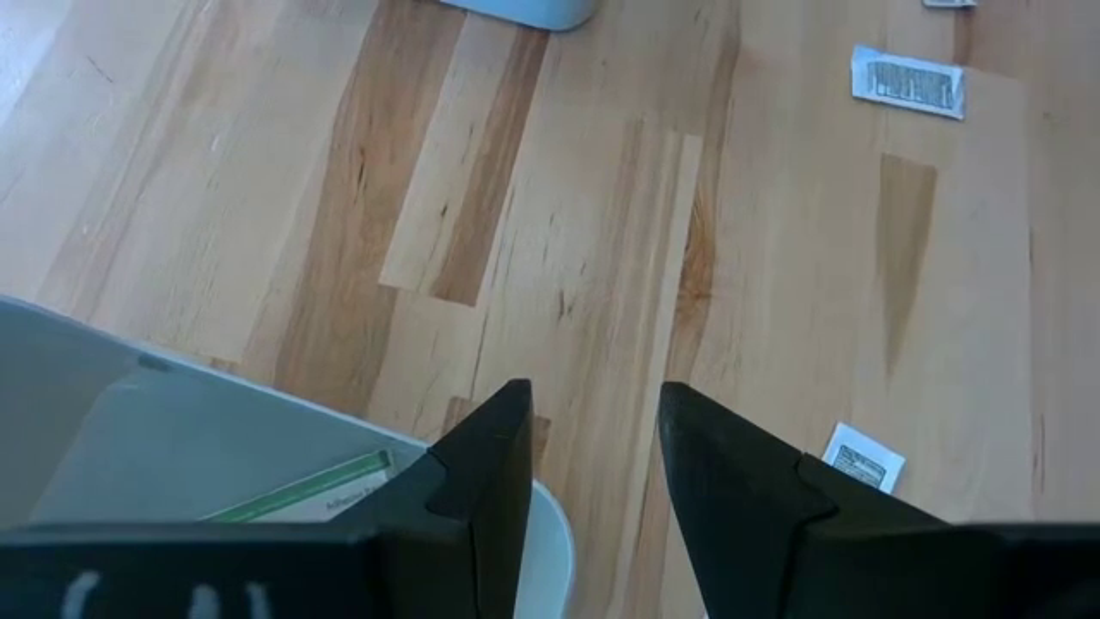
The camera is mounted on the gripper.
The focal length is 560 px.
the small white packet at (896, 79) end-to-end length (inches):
2.6
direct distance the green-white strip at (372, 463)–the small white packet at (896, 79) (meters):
0.330
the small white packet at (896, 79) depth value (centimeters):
30.1
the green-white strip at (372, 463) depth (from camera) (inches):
8.7
